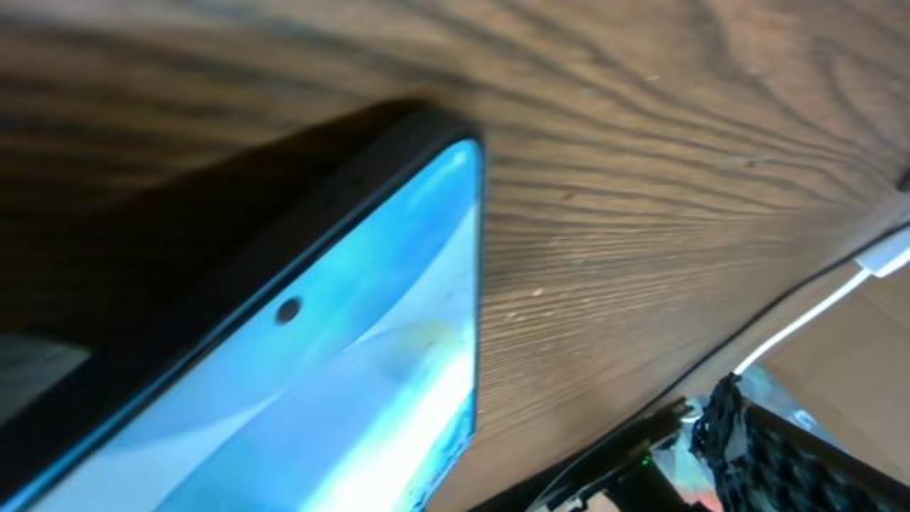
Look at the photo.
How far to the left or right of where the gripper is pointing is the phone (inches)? About 0.6 inches to the left, I think.
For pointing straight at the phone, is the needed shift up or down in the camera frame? Up, toward the phone.
